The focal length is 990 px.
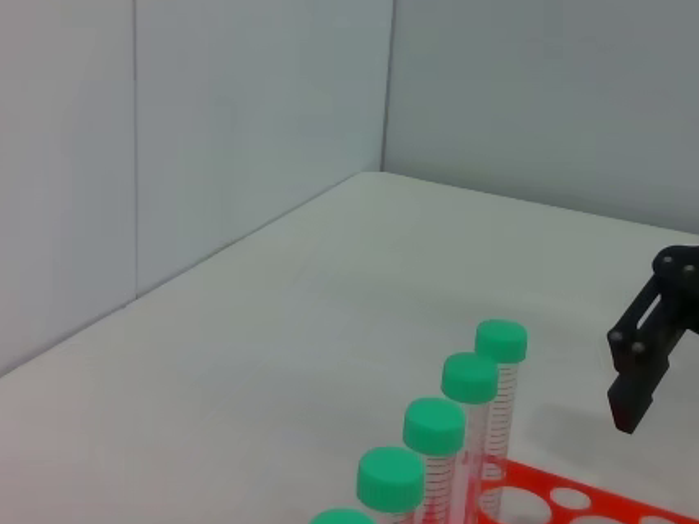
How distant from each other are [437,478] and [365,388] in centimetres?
24.3

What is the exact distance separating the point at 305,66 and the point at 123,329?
296 millimetres

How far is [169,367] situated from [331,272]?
183mm

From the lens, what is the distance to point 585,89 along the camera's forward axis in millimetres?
902

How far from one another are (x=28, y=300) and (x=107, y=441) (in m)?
0.113

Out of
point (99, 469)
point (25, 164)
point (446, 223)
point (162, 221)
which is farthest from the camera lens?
point (446, 223)

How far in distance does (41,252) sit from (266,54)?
0.844ft

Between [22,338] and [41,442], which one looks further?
[22,338]

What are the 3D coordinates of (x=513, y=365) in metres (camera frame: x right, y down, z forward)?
(0.065, 0.041, 0.398)

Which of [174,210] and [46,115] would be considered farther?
[174,210]

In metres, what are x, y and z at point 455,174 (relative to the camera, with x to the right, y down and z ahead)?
(0.106, -0.087, 0.986)

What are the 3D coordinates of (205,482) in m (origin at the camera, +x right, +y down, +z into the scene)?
(-0.069, 0.106, 0.492)

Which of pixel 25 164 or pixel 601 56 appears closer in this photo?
pixel 25 164

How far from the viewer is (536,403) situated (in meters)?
0.585

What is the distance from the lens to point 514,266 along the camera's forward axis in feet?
2.570

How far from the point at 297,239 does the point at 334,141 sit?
0.143 m

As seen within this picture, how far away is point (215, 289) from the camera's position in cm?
70.1

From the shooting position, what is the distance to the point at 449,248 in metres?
0.806

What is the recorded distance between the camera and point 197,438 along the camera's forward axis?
0.527 m

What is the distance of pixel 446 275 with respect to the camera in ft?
2.476

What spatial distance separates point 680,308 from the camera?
416 mm

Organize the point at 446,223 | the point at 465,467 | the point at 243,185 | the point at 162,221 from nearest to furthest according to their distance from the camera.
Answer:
1. the point at 465,467
2. the point at 162,221
3. the point at 243,185
4. the point at 446,223

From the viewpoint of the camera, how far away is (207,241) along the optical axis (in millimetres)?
747
